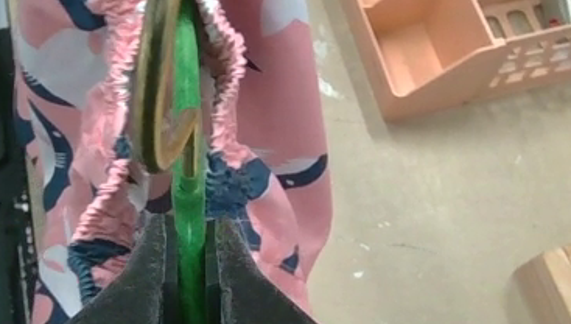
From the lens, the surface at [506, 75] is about 0.532 m away.
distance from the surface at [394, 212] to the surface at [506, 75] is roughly 0.134 m
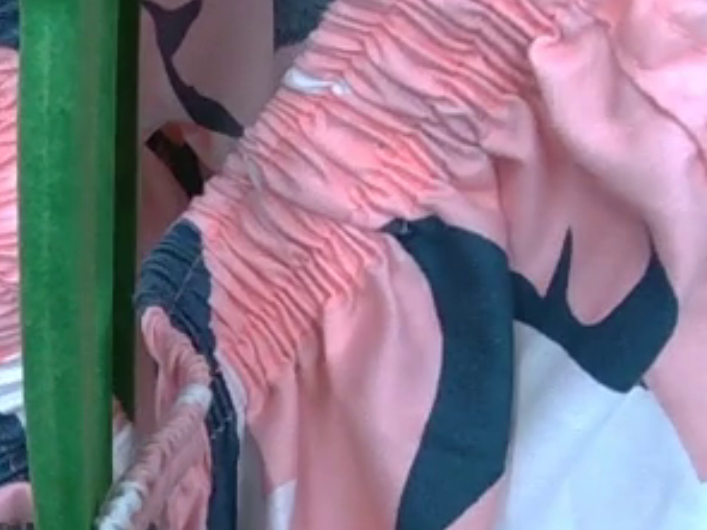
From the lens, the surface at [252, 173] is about 0.153 m away.
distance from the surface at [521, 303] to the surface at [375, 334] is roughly 0.022 m
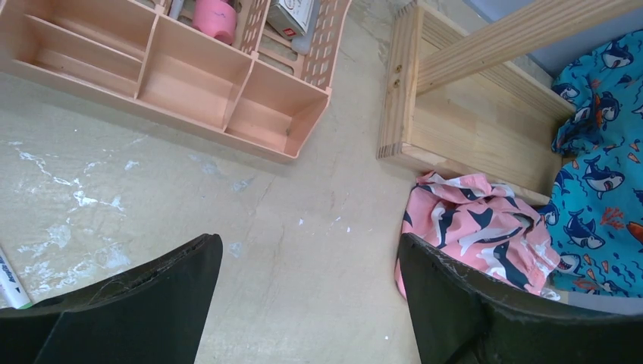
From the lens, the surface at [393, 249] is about 0.470 m away.
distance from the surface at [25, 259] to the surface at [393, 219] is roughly 0.405 m
